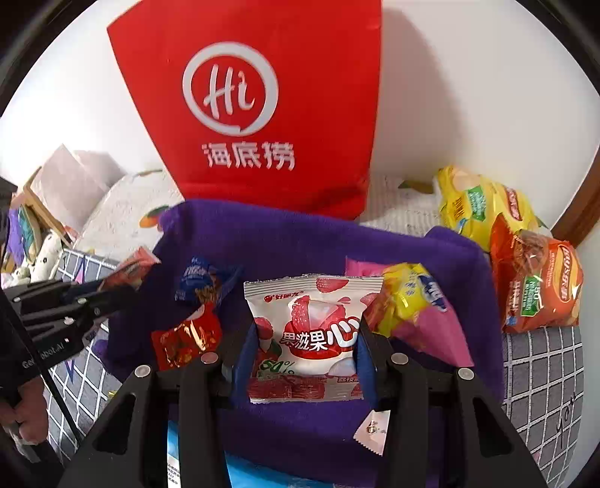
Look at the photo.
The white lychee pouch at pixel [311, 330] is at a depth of 10 centimeters.
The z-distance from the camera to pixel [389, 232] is 20 centimeters.
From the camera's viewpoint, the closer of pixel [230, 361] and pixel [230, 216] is pixel [230, 361].
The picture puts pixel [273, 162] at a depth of 19 centimeters.
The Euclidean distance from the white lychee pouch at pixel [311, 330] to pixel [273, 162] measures 15 centimeters.
